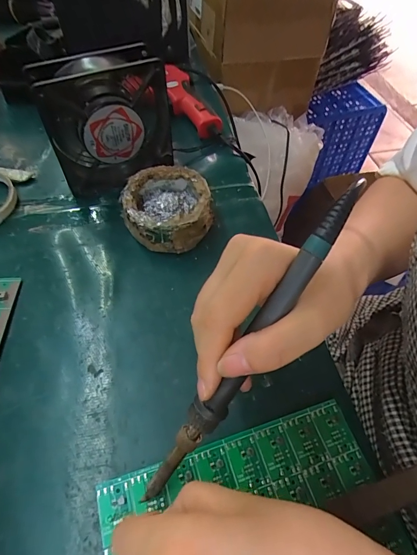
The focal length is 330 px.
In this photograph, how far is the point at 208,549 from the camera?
0.124 m

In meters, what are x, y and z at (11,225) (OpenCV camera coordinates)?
(-0.202, -0.054, 0.343)

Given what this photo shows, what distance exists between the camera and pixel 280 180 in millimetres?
744

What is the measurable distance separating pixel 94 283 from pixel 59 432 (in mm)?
125

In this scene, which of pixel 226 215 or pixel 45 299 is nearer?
pixel 45 299

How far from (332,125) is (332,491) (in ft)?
3.568

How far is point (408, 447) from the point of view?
0.881ft

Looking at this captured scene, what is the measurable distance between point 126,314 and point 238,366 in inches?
6.11

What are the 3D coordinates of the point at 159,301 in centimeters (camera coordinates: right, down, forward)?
(-4.3, 2.1, 29.6)

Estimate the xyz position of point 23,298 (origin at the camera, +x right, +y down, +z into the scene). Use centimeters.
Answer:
(-16.3, 1.9, 29.6)

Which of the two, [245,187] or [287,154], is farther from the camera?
[287,154]

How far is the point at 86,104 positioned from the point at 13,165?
188 millimetres

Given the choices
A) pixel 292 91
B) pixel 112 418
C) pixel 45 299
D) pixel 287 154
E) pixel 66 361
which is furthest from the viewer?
pixel 292 91

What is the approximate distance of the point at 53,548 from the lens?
0.200m

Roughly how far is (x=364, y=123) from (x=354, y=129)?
0.032 m

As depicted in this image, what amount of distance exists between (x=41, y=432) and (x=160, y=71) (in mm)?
318

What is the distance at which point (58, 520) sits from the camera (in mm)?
206

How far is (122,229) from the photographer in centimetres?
34.2

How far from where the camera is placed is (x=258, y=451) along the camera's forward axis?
221 millimetres

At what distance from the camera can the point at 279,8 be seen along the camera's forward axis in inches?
30.06

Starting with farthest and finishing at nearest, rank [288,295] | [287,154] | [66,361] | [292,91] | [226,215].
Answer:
[292,91], [287,154], [226,215], [66,361], [288,295]

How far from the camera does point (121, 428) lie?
23.8 centimetres

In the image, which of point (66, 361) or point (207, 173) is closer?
point (66, 361)
